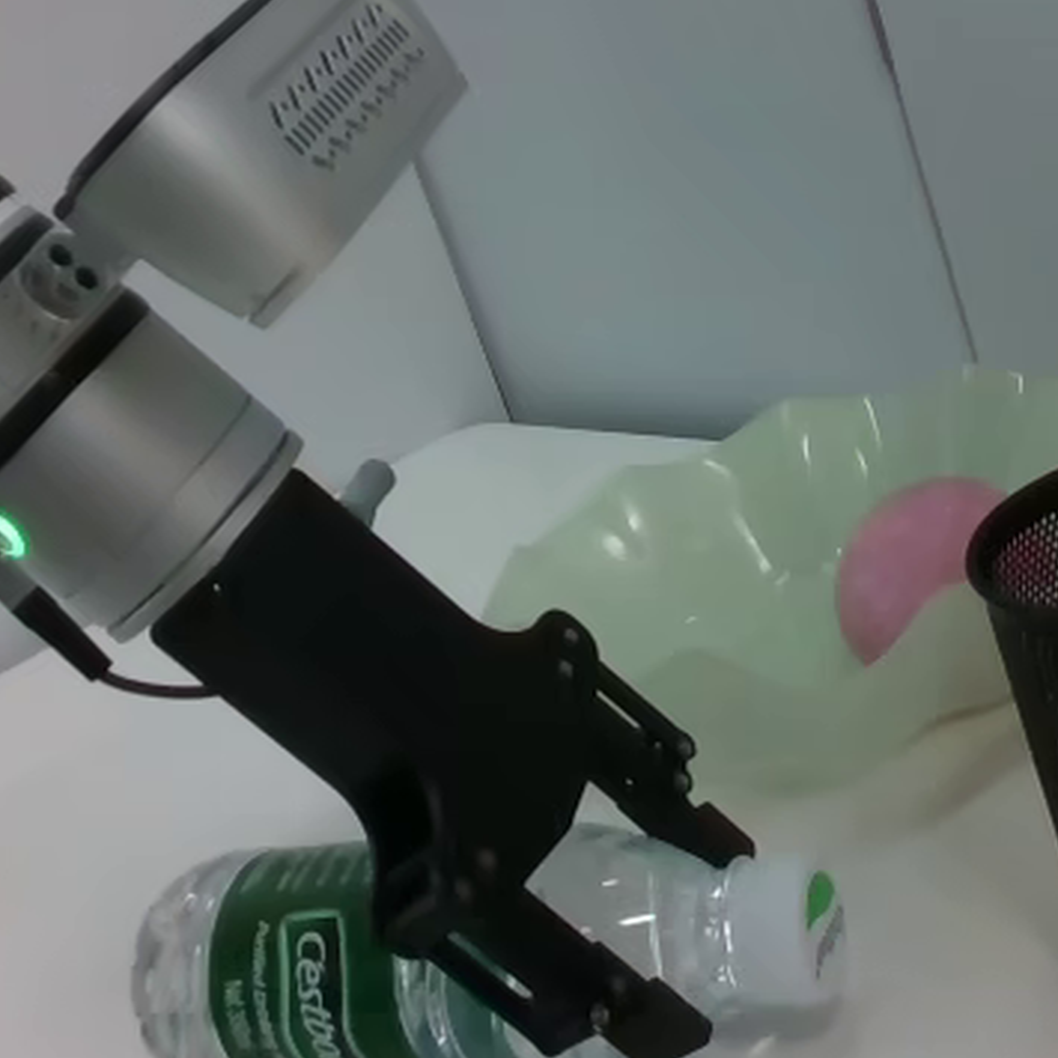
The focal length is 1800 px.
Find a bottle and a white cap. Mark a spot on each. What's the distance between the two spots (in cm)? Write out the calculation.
Bottle: at (269, 996), depth ≈ 43.3 cm
White cap: at (785, 907), depth ≈ 41.1 cm
Offset in the image plane ≈ 12.5 cm
Depth offset = 43.3 − 41.1 = 2.2 cm
Straight-line distance = √(offset in the image plane² + depth offset²) = √(12.5² + 2.2²) = 12.7 cm
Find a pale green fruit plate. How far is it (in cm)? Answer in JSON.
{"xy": [698, 564], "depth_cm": 64.7}
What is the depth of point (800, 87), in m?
0.72
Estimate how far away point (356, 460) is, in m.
0.98
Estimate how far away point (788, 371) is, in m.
0.81
